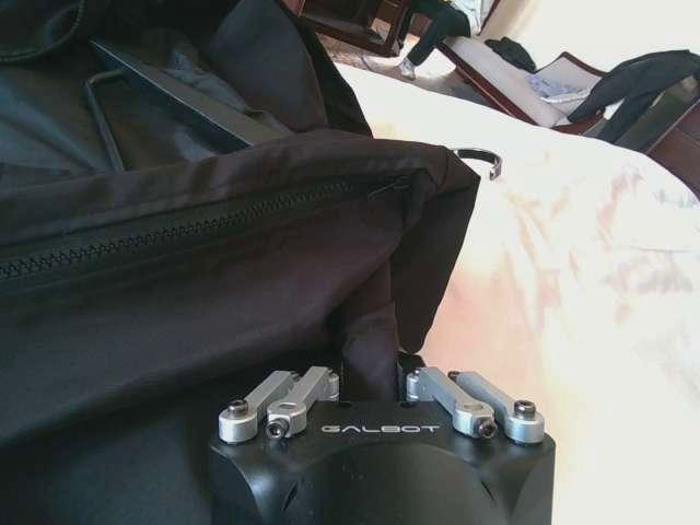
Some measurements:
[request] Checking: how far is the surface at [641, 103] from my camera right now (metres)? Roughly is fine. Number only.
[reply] 2.2
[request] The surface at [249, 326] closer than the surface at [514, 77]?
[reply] Yes.
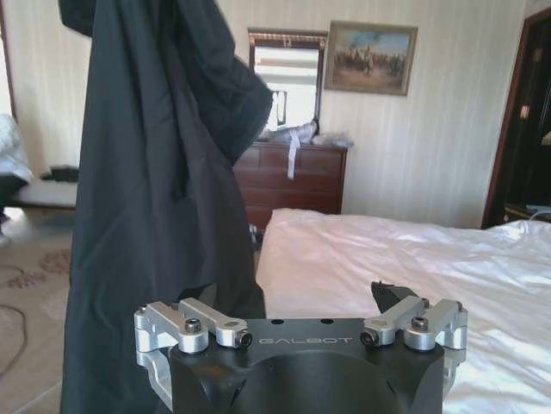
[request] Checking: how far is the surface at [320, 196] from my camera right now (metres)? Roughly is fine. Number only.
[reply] 3.1
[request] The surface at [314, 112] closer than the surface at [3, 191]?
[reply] No.
